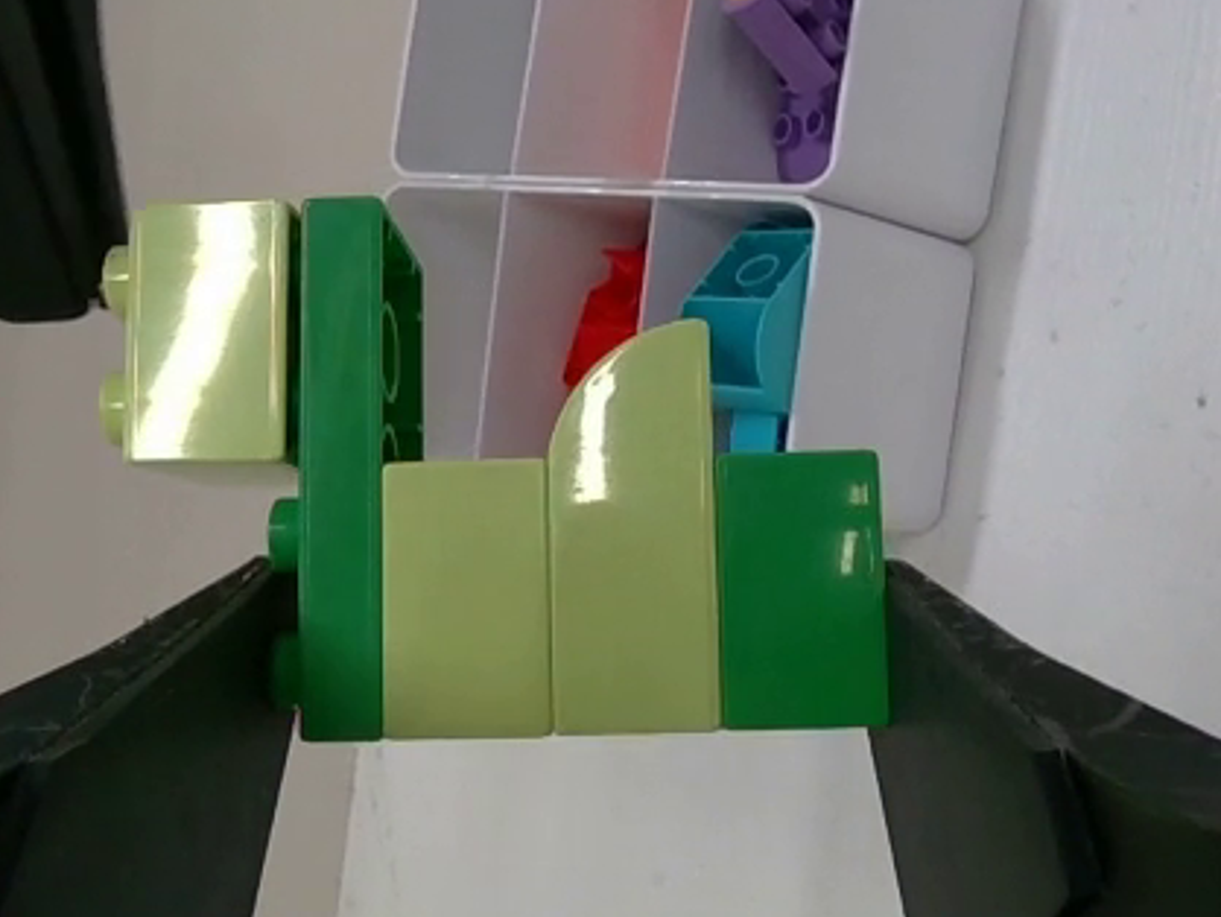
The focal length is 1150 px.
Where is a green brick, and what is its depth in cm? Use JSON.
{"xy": [798, 515], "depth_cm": 12.8}
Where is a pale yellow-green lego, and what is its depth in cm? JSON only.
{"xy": [468, 530], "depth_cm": 12.8}
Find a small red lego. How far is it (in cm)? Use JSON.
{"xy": [609, 313], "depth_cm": 36.4}
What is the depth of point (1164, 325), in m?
0.302
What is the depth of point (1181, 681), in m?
0.291
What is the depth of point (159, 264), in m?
0.132
